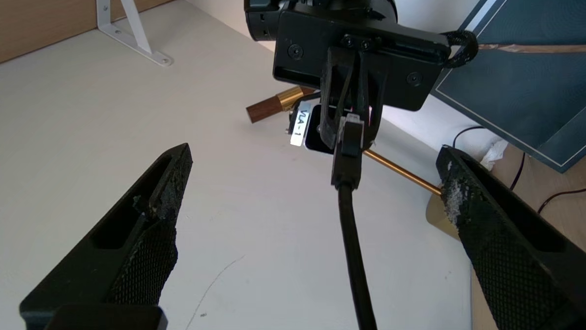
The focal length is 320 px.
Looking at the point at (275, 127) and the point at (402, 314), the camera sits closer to the point at (402, 314).
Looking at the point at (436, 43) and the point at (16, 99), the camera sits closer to the point at (436, 43).
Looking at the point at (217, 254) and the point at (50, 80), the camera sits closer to the point at (217, 254).
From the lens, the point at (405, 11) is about 63 centimeters away.
